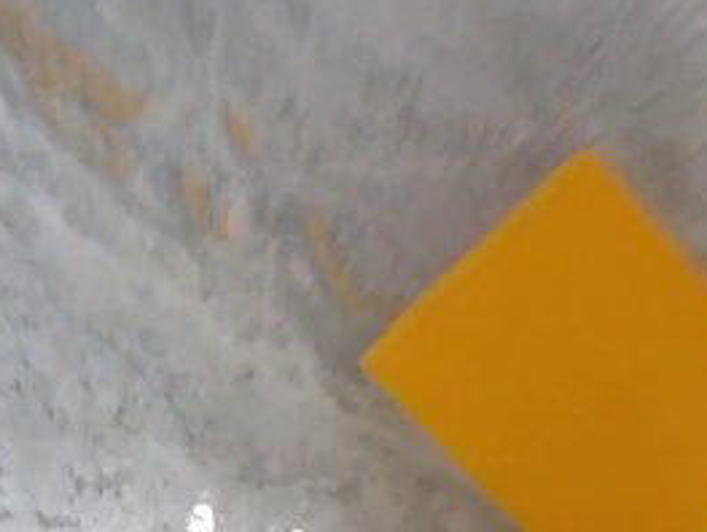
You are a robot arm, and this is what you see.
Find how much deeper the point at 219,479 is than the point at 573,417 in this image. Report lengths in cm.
2.4 centimeters

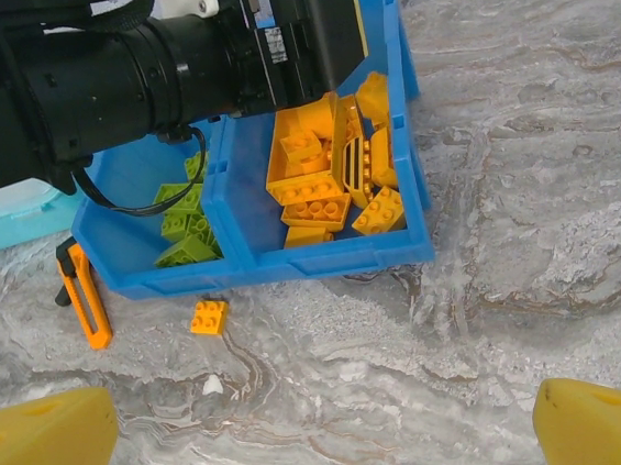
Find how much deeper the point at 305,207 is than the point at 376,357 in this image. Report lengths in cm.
6.3 centimeters

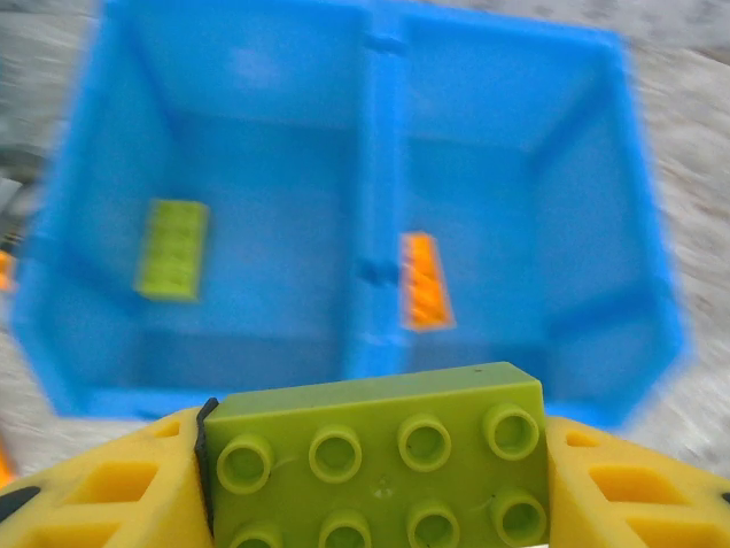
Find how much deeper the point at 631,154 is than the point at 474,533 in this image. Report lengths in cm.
17.4 centimeters

